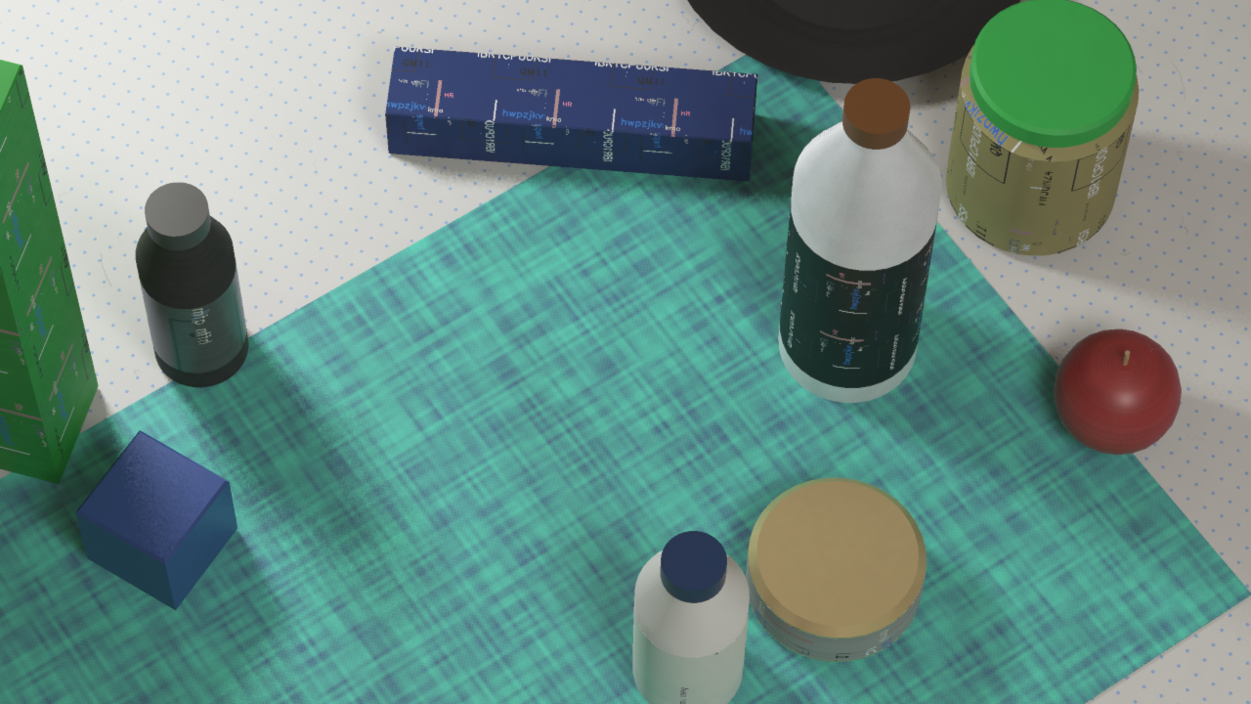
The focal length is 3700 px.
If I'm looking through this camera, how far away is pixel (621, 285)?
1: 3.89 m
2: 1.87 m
2
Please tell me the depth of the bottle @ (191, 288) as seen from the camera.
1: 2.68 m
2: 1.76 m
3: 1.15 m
2
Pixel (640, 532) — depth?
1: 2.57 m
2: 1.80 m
2
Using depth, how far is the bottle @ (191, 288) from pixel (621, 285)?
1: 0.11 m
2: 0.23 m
2
